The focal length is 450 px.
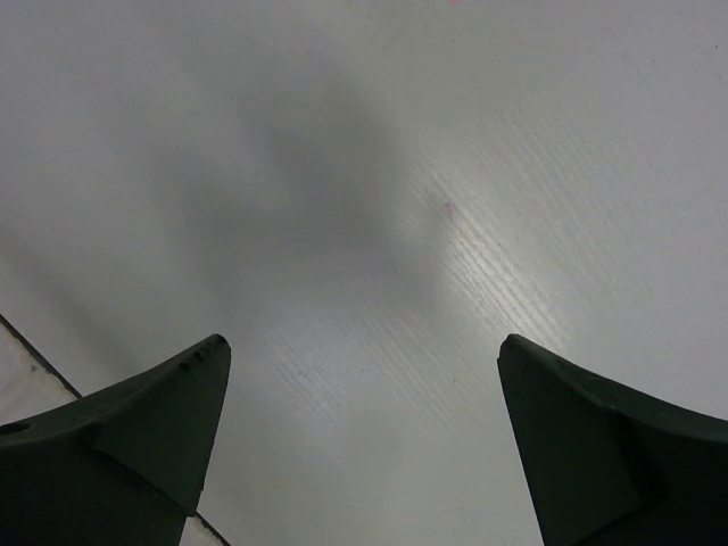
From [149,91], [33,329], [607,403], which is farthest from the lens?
[33,329]

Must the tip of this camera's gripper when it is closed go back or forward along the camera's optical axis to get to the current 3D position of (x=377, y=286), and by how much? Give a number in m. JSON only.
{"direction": "forward", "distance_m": 0.121}

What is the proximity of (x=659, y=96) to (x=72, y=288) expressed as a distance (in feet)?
1.19

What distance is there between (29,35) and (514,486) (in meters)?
0.40

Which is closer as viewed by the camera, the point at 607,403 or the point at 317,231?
the point at 607,403

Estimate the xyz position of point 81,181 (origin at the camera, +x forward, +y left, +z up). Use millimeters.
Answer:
(263, 171, 56)

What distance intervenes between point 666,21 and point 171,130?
0.907 feet

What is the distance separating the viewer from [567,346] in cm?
27.2

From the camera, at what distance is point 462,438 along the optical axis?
28.7 centimetres

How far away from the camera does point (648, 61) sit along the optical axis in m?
0.24

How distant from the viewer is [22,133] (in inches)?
10.17

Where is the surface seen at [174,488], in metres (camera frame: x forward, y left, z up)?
(0.105, 0.046, -0.051)

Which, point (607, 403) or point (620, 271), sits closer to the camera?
point (607, 403)

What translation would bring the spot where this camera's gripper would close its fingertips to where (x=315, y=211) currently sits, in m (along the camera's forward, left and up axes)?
(0.113, 0.029, 0.061)

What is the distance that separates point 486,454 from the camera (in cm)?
28.9

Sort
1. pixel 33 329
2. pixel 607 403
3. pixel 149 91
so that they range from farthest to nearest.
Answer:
1. pixel 33 329
2. pixel 149 91
3. pixel 607 403

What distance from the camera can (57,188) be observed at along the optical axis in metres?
0.26

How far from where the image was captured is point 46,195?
0.870 ft

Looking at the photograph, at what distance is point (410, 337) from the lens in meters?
0.28

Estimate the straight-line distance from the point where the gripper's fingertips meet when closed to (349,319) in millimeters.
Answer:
126

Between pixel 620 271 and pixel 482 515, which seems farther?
pixel 482 515

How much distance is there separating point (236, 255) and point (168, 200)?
50 mm

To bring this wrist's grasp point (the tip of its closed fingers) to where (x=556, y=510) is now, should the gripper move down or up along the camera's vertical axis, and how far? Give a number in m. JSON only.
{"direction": "down", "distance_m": 0.032}

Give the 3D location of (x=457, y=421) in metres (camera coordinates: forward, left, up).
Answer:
(0.285, -0.056, -0.093)

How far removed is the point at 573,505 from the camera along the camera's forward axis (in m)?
0.10

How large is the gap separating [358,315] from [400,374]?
0.05 meters

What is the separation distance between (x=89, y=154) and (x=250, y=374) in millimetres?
163
